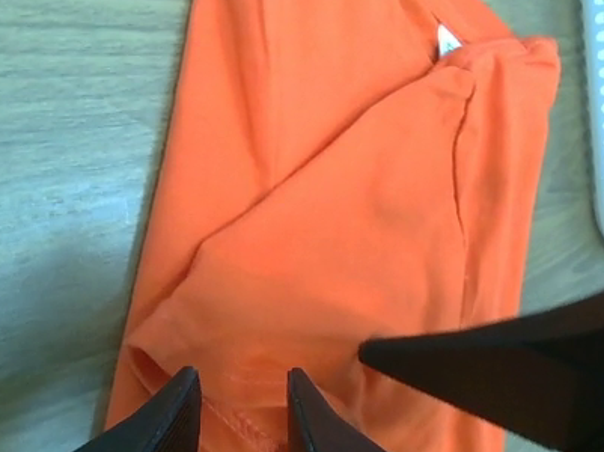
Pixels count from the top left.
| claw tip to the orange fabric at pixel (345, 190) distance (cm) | 10.7 |
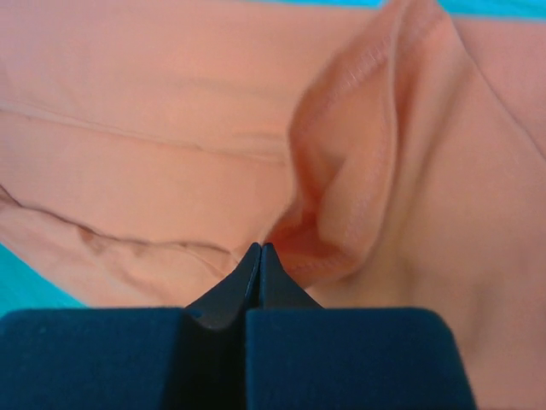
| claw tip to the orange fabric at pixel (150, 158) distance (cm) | 13.6 |
